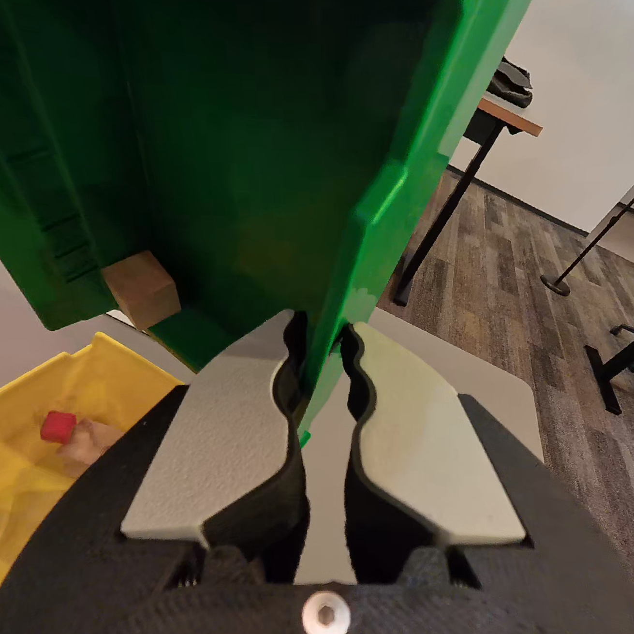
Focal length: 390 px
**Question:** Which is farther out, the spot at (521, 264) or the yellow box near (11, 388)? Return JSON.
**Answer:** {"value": "spot at (521, 264)"}

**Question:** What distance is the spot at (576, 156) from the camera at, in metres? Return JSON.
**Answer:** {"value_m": 3.963}

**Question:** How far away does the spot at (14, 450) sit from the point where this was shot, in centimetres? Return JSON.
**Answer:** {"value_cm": 32.8}

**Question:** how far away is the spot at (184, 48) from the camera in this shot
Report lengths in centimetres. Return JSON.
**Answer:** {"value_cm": 17.0}

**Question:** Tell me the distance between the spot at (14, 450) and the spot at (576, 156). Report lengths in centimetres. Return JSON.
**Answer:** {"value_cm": 490.9}

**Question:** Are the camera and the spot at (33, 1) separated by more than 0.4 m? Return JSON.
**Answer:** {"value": false}

